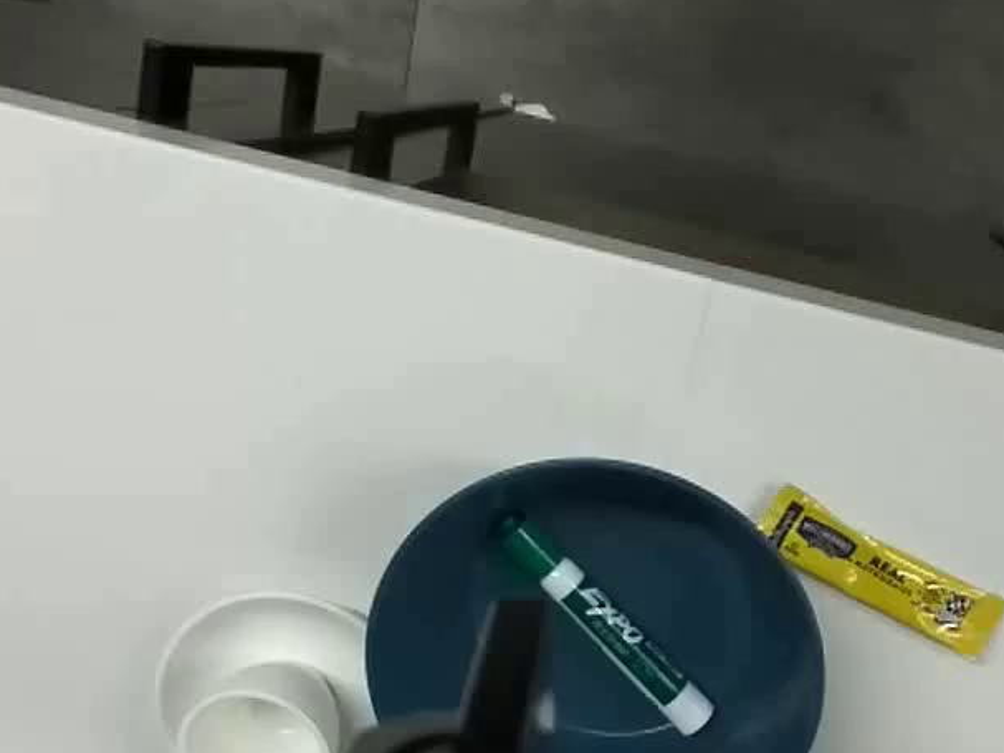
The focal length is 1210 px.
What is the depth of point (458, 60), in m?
1.341
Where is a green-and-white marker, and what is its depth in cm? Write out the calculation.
Position in the image: (612, 629)
Edge pixels: (508, 524), (705, 727)
Apparent span = sqrt((705 - 508)^2 + (727 - 524)^2) = 283 px
Physical span ≈ 12.2 cm
Depth = focal length * physical span / apparent span = 1210 * 12.2 / 283 = 52.2 cm
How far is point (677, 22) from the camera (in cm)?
130.7
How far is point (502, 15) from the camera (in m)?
1.321
